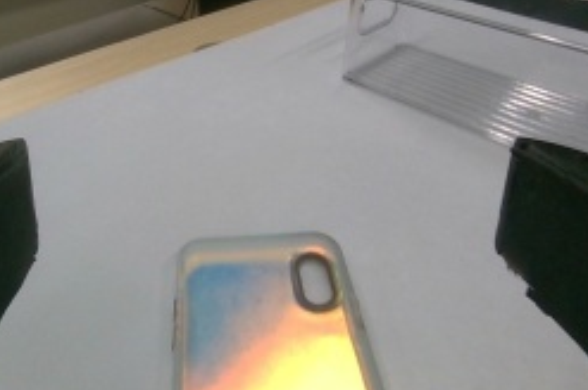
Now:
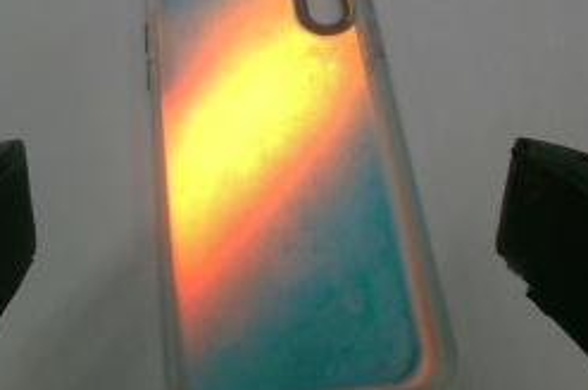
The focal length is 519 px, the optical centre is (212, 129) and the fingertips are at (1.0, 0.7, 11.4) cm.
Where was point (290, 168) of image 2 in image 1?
out of view
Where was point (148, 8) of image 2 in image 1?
[178, 287]
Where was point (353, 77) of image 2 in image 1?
[341, 346]
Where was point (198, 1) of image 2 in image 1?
[218, 285]
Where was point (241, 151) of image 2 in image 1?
out of view
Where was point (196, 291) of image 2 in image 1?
out of view
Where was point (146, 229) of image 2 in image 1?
out of view
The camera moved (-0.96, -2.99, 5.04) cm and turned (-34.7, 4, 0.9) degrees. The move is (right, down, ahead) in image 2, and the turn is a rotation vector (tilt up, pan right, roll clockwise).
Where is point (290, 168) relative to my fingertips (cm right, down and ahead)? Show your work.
Same point in image 1: out of view, so can't triangulate
Depth by eye ≈ 15.8 cm
Right of the camera = (x − centre x) × depth / focal length = (290 − 212) × 15.8 / 519 = 2.4 cm
Down from the camera = (y − centre y) × depth / focal length = (168 − 129) × 15.8 / 519 = 1.2 cm
Offset = (right, down, depth) − fingertips = (2.4, 1.2, 15.8) − (1.0, 0.7, 11.4) = (1.4, 0.5, 4.4) cm
Between the fingers? no
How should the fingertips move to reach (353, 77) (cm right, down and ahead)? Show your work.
Same point in image 1: (341, 346)
Lens distortion: small
With the camera's turn undone = (341, 346) rotated by (34.7, -4, -0.9) degrees = (297, 16)
Shift in y = 16 − 77 = -61 px
Pixels from centre = 16 − 129 = -113 px
Depth = (focal length × move down − pixels from centre × move ahead) / shift = (519 × (-2.99) − (-113) × 5.04) / (-61) = (-1551.81 − (-569.52)) / (-61) = -982.29 / (-61) = 16.1 cm
Right of the camera = (x − centre x) × depth / focal length = (353 − 212) × 16.1 / 519 = 4.4 cm
Down from the camera = (y − centre y) × depth / focal length = (77 − 129) × 16.1 / 519 = -1.6 cm
Offset = (right, down, depth) − fingertips = (4.4, -1.6, 16.1) − (1.0, 0.7, 11.4) = (3.4, -2.3, 4.7) cm
Between the fingers? no
